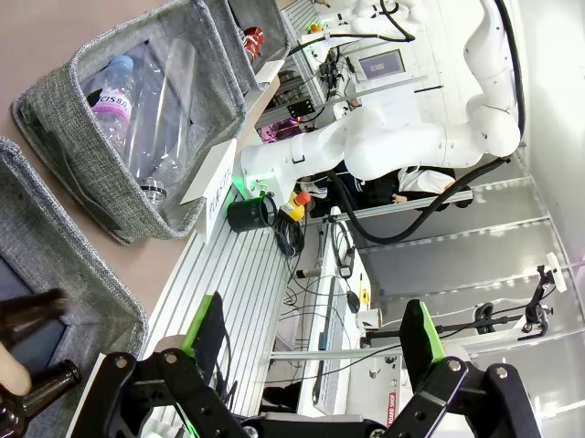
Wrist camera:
What's the distance to the red can at (x=254, y=38) from the camera position?
1) 939 millimeters 2) 650 millimeters 3) 1357 millimeters
2) 650 millimeters
What depth would a depth sensor at the camera report for the surface at (x=388, y=116)?
1) 419 millimeters 2) 1905 millimeters 3) 894 millimeters 4) 4061 millimeters
2) 1905 millimeters
quick check: the surface at (x=416, y=276) or the surface at (x=473, y=402) closer to cam?
1) the surface at (x=416, y=276) 2) the surface at (x=473, y=402)
2) the surface at (x=473, y=402)
How far into the scene is the surface at (x=332, y=348), counting from the camera?
1) 1942 millimeters 2) 1008 millimeters
2) 1008 millimeters
What is the true 3D distance from the red can at (x=254, y=38) to the surface at (x=416, y=276)?
1) 1727 millimeters 2) 2828 millimeters
2) 2828 millimeters
